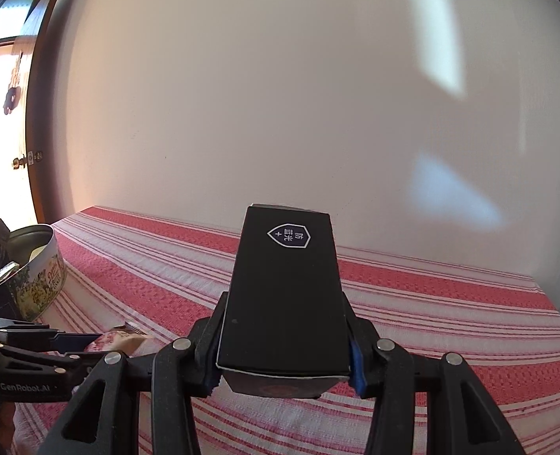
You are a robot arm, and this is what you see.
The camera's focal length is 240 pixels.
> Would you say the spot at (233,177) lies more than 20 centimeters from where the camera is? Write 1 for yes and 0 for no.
1
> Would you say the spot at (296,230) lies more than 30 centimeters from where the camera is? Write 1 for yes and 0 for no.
0
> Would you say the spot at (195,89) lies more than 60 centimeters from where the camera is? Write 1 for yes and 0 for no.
0
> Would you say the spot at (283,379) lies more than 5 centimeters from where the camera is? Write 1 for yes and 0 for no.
1
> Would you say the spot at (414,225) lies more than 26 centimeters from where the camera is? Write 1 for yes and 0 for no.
1
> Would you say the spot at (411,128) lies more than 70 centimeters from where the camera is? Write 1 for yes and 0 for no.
0
